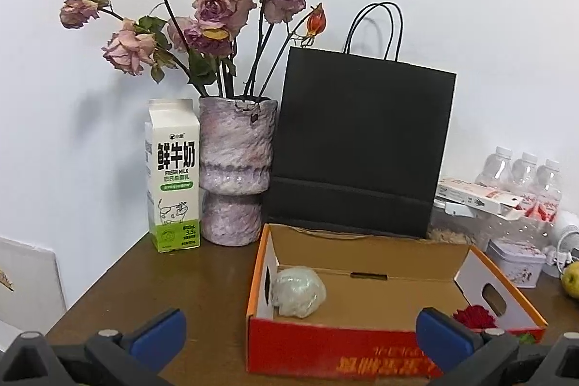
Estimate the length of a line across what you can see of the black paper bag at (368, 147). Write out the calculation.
True span: about 25.2 cm
Opposite edges: (276, 131), (441, 160)
Span in pixels = sqrt((441 - 276)^2 + (160 - 131)^2) = 168 px
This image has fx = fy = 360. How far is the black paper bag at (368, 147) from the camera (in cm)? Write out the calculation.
Distance = focal length * true span / span in pixels = 360 * 25.2 / 168 = 54.0 cm
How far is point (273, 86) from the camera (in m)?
0.61
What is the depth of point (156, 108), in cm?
48.7
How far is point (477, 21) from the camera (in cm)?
52.8
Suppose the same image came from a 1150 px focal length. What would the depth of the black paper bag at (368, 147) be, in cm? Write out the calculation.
Distance = focal length * true span / span in pixels = 1150 * 25.2 / 168 = 172.5 cm
